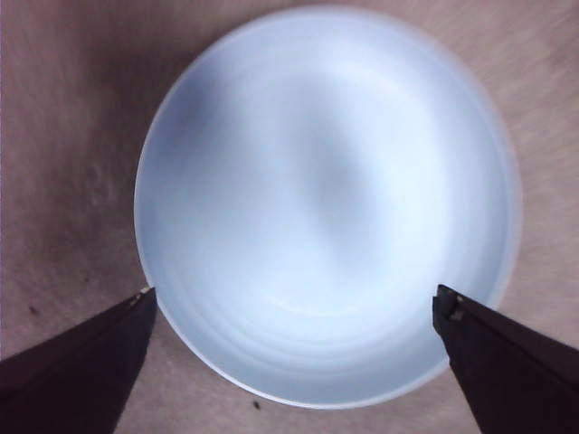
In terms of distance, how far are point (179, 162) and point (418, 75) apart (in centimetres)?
14.0

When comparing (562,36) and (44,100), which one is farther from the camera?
(562,36)

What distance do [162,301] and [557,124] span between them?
258 millimetres

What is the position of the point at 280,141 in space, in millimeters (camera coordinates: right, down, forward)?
(-8, -42, 225)

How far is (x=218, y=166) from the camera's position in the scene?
0.219 metres

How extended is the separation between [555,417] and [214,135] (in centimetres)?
19.5

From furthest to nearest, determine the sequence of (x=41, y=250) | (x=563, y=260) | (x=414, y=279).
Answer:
(x=563, y=260)
(x=414, y=279)
(x=41, y=250)

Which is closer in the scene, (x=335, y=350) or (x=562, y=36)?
(x=335, y=350)

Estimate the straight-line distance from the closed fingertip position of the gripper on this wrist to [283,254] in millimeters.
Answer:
90

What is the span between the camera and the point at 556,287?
0.256 m

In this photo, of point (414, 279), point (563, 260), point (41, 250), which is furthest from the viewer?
point (563, 260)

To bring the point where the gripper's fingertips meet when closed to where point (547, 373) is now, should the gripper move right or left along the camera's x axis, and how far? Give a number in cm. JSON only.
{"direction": "right", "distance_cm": 4.2}

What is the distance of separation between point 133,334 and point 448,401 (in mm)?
66

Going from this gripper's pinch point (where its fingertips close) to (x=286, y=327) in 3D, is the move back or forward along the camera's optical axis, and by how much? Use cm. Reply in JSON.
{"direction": "forward", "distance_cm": 8.7}

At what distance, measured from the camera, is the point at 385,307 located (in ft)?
0.751

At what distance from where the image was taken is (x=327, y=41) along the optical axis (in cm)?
22.1

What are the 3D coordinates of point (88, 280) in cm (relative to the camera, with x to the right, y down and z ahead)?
(-10.6, 3.2, 21.1)

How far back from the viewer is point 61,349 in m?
0.074

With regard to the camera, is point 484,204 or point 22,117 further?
point 484,204

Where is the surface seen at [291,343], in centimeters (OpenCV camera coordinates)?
(-0.2, 6.7, 21.8)

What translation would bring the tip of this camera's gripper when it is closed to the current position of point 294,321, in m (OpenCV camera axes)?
(-0.001, 0.029, 0.088)

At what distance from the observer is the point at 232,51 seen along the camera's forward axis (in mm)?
207

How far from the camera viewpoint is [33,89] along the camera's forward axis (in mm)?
212

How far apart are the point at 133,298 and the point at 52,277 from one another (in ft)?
0.452

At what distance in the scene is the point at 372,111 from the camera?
0.767 ft

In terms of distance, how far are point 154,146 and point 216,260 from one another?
0.066m

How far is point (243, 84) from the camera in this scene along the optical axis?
0.218 m
